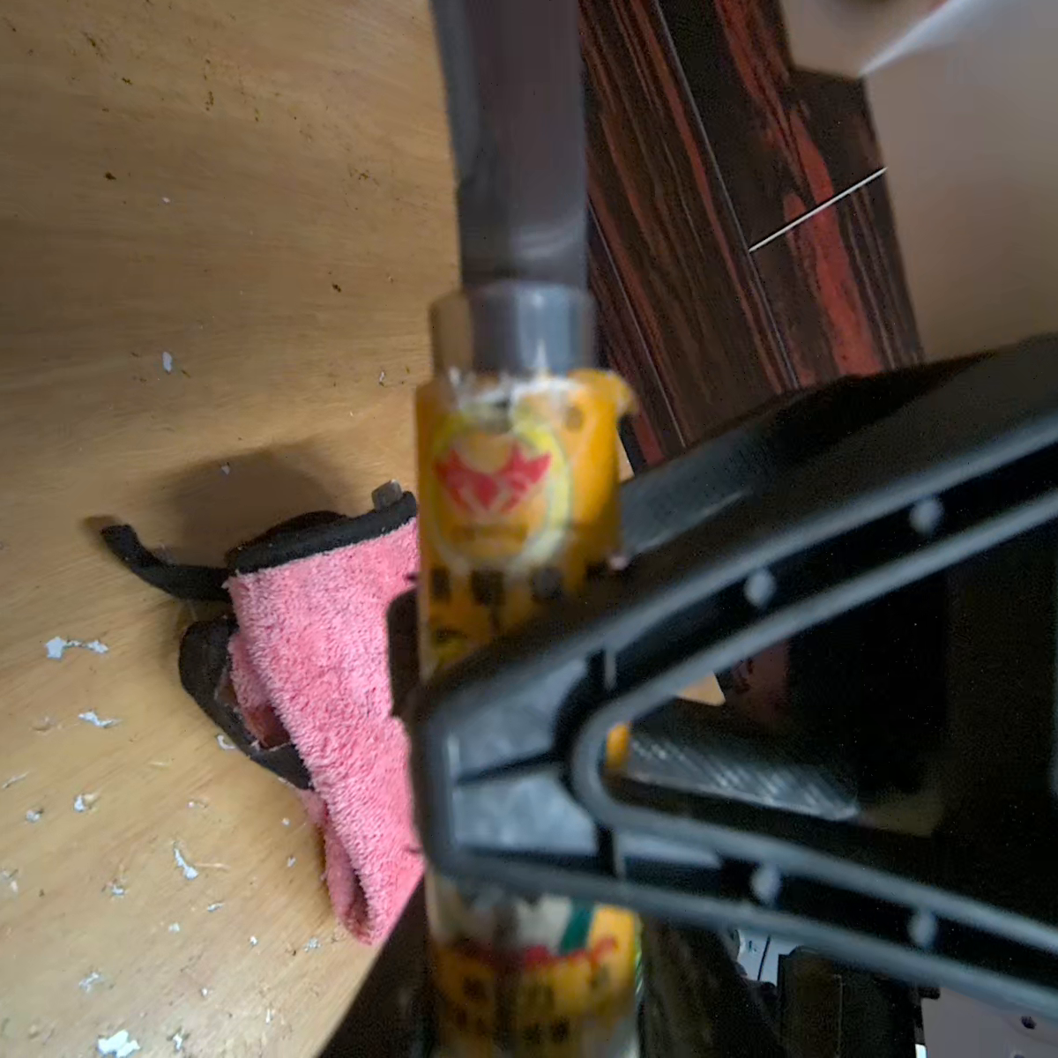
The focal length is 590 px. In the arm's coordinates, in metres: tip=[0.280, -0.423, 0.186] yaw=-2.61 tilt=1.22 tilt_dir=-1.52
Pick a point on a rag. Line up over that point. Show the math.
Rag: pixel (316, 697)
Where the gripper would land: (125, 882)
Offset right in the picture ≈ 0.023 m
Offset up in the picture ≈ 0.051 m
Picture right, in the arm's axes = (cos(yaw), sin(yaw)) = (cos(-2.61), sin(-2.61)) = (-0.862, -0.507)
Picture up, in the arm's axes = (-sin(yaw), cos(yaw)) = (0.507, -0.862)
Move = offset right × picture right + offset up × picture up = 0.023 × (-0.862, -0.507) + 0.051 × (0.507, -0.862) = (0.006, -0.056) m
Goal = tip + move = (0.280, -0.423) + (0.006, -0.056) = (0.286, -0.479) m
Length of the move = √(0.006² + (-0.056)²) = 0.056 m
Lined up before the move (within 0.02 m)? 0.056 ≥ 0.02, so no
